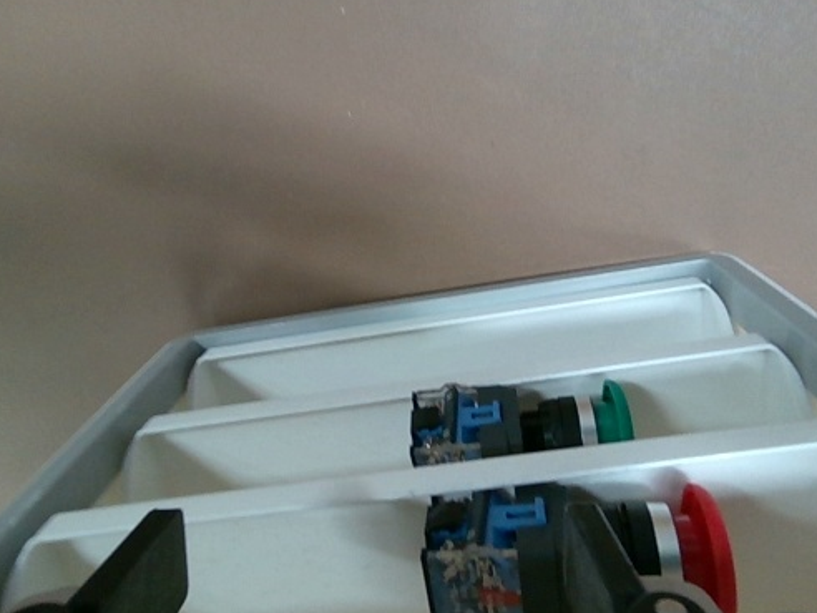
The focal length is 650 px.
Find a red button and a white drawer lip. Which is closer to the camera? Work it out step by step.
Red button: pixel (696, 550), depth ≈ 15.8 cm
White drawer lip: pixel (266, 578), depth ≈ 19.4 cm
Comparison: 15.8 < 19.4
Closer: red button
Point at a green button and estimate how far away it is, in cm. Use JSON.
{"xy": [605, 417], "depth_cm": 22.0}
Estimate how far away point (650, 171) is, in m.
0.299
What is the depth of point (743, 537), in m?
0.177
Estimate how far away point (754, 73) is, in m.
0.281
